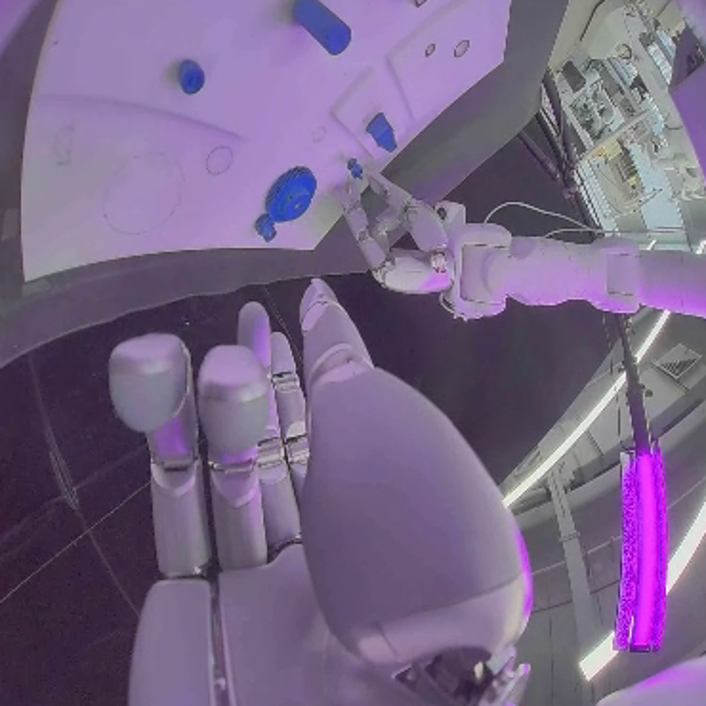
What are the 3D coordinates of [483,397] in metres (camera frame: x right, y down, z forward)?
(0.489, 0.127, 0.884)

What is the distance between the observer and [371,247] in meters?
0.316

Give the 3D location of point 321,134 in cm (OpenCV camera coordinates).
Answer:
(-3.1, -17.8, 22.8)

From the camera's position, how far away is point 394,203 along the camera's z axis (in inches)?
11.98

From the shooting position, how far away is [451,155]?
0.457 m

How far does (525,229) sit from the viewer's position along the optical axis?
0.624 m

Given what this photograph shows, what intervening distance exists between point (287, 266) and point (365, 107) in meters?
0.257

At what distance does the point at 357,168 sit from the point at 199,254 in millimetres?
194

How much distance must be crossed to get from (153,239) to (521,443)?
116.1 centimetres

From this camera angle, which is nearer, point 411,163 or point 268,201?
point 268,201

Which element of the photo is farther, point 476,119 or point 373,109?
point 476,119

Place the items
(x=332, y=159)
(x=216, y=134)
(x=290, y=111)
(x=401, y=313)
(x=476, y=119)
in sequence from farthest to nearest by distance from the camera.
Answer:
(x=401, y=313) → (x=476, y=119) → (x=332, y=159) → (x=290, y=111) → (x=216, y=134)

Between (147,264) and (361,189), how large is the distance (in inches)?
12.06

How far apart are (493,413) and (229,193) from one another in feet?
3.207

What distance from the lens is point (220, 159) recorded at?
175mm

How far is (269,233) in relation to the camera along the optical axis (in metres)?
0.278

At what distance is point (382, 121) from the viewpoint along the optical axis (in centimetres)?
23.9

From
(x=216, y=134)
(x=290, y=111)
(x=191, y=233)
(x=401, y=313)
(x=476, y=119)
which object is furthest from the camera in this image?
(x=401, y=313)

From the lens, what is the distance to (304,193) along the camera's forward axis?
0.870 ft

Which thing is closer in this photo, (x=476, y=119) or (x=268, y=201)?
(x=268, y=201)

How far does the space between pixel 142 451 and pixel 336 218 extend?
0.676 meters

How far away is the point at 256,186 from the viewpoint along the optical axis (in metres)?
0.233

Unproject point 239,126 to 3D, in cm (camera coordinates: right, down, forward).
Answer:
(-8.6, -14.2, 16.2)
